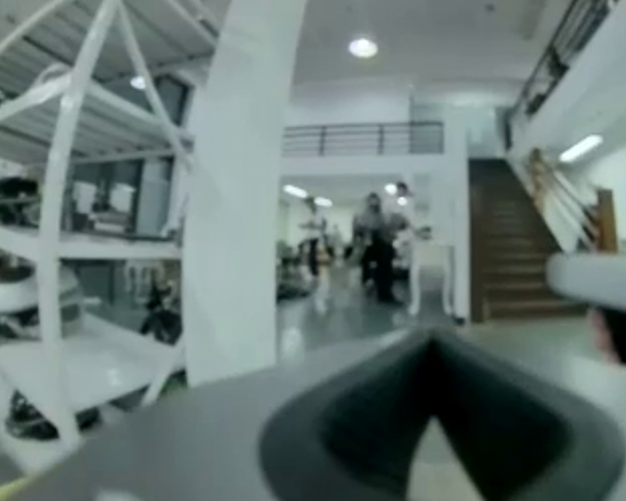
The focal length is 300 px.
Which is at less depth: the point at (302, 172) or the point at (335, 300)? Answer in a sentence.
The point at (335, 300) is closest.
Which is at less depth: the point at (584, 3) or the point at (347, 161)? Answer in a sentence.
The point at (584, 3) is closest.
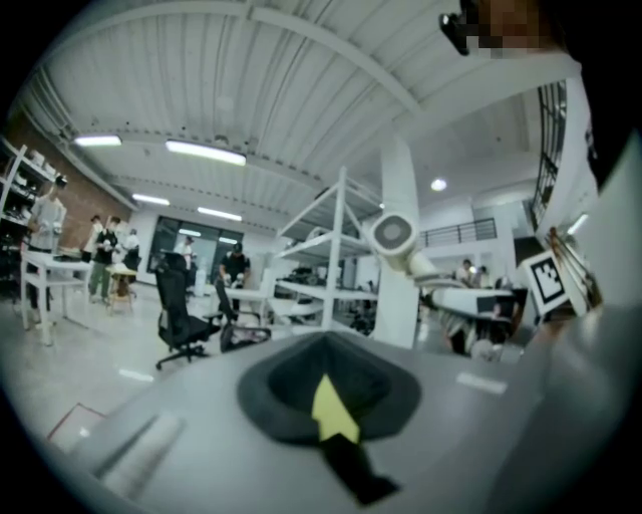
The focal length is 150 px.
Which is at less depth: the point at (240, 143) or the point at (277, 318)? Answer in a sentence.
The point at (240, 143) is closest.
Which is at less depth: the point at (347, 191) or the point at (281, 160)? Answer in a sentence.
The point at (347, 191) is closest.
